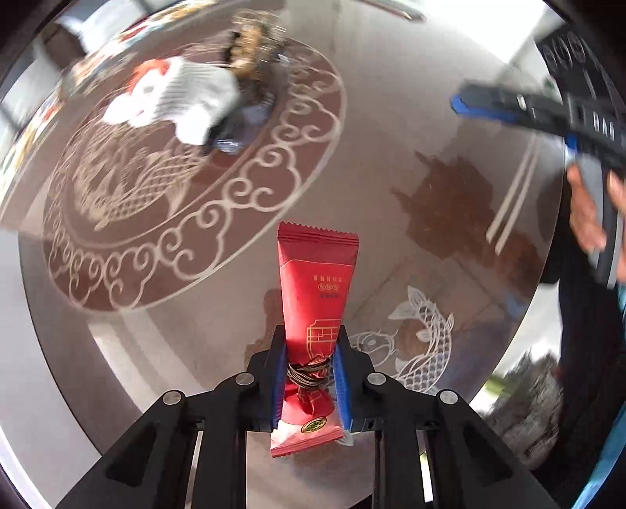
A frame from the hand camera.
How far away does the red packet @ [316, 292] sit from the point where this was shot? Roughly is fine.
Approx. 10 centimeters
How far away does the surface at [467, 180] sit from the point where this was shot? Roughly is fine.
Approx. 16 centimeters
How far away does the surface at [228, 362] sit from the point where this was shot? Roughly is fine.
Approx. 13 centimeters
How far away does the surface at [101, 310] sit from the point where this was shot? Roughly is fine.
Approx. 13 centimeters
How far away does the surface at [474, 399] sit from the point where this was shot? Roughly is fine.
Approx. 13 centimeters
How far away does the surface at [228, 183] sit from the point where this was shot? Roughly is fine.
Approx. 15 centimeters
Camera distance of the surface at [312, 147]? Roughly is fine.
Approx. 16 centimeters
